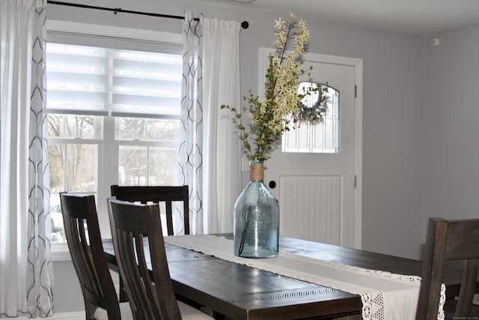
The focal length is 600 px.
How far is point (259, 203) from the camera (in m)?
2.340
